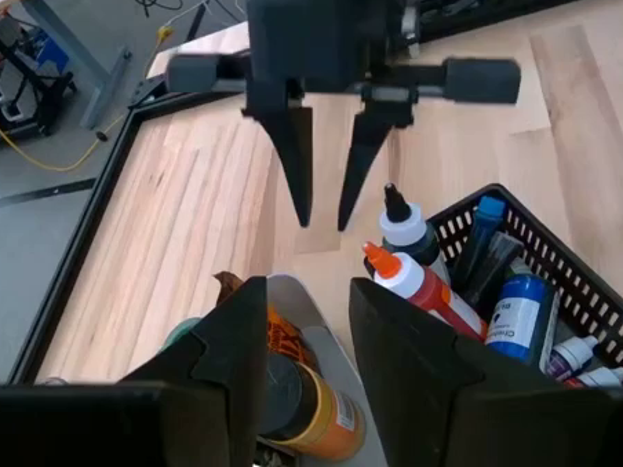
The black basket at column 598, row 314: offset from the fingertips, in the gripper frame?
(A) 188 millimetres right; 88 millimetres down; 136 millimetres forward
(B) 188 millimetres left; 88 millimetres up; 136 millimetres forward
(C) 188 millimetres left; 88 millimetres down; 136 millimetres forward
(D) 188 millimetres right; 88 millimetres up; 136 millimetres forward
A
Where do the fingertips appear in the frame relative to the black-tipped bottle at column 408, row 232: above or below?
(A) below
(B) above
A
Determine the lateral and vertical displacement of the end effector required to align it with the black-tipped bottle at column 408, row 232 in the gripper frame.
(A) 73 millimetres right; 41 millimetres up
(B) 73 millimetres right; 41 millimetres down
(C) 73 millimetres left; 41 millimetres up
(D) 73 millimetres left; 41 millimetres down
B
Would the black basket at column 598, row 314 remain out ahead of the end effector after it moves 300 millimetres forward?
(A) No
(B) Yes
A
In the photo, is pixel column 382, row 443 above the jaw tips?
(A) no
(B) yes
A
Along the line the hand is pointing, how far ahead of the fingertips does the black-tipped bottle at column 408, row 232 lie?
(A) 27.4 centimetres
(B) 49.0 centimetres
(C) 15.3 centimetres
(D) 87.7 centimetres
C
